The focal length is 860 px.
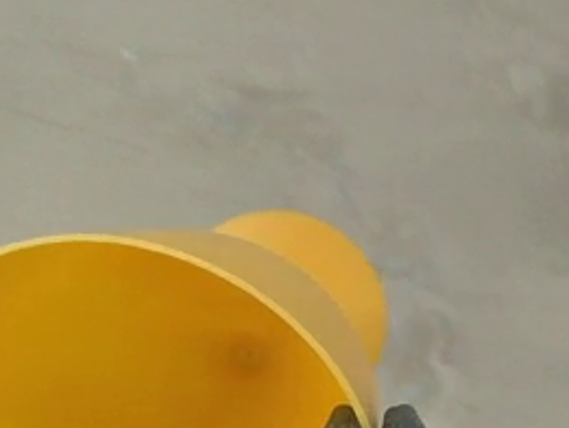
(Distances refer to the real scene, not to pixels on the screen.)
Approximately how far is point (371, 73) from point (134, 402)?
1.126 ft

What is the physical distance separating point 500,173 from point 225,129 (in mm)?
153

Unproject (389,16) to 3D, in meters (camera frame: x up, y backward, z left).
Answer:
(0.112, -0.505, -0.061)

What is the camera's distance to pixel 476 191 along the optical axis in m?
0.471

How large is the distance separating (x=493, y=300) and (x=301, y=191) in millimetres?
119

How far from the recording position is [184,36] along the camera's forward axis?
0.499m

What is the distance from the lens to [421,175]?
1.555ft

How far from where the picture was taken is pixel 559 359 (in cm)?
44.2

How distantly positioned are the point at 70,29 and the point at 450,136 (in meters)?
0.217

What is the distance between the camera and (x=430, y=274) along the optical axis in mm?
457

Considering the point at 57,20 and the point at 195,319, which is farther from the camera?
the point at 57,20

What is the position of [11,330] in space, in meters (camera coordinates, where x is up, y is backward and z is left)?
(-0.022, -0.160, 0.049)

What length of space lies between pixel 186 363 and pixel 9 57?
0.350 meters

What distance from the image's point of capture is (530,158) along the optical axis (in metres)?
0.478

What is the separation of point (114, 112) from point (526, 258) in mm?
237

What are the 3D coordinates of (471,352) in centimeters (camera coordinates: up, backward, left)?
(-7.3, -44.3, -9.9)

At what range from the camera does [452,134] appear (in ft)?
1.581

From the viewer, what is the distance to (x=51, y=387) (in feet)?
0.556

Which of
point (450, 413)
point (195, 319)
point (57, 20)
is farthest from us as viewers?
point (57, 20)

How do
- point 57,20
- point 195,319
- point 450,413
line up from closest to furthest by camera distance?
point 195,319, point 450,413, point 57,20

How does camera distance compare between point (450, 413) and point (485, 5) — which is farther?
point (485, 5)

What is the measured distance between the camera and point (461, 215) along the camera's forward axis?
46.7cm
